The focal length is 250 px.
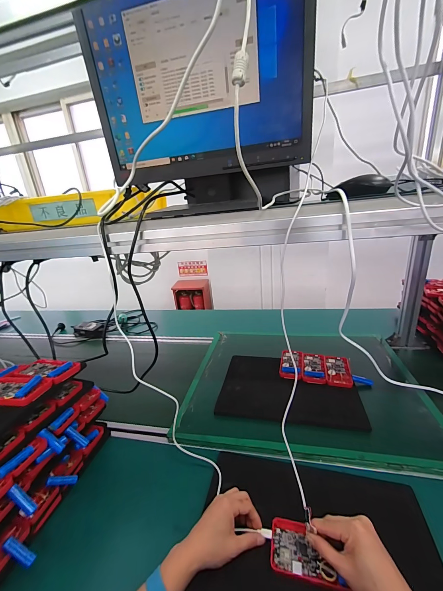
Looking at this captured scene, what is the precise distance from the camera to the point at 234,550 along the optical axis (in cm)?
35.6

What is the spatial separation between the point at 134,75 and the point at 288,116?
26.5 cm

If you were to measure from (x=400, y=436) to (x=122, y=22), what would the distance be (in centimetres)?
93.2

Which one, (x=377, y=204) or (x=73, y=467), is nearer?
(x=377, y=204)

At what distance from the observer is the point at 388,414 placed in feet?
1.977

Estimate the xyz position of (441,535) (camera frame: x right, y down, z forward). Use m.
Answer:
(0.342, 0.373, 0.390)

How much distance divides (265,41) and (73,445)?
79.2 centimetres

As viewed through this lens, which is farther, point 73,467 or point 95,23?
point 73,467

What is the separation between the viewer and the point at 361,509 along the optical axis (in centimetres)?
41.5

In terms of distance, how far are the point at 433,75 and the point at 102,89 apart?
30.61 inches

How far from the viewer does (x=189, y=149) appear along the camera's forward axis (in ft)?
1.540

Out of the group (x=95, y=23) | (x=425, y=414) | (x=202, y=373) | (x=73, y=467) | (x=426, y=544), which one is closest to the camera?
(x=426, y=544)

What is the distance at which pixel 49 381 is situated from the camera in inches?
18.83

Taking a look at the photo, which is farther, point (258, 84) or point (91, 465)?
point (91, 465)

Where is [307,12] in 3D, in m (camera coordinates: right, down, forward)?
(0.119, -0.391, 0.347)

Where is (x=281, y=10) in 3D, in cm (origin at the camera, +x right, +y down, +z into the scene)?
(8.5, -40.3, 35.4)

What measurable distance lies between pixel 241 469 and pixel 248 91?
2.198 ft

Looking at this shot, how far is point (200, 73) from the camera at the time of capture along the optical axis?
1.327 feet

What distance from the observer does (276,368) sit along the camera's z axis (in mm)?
729

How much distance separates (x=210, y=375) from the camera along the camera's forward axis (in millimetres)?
751

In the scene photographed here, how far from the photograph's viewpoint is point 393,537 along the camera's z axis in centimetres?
38.1

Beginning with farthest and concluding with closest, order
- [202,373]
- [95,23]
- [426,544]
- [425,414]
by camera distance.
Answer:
[202,373]
[425,414]
[95,23]
[426,544]

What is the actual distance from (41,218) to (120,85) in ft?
1.453
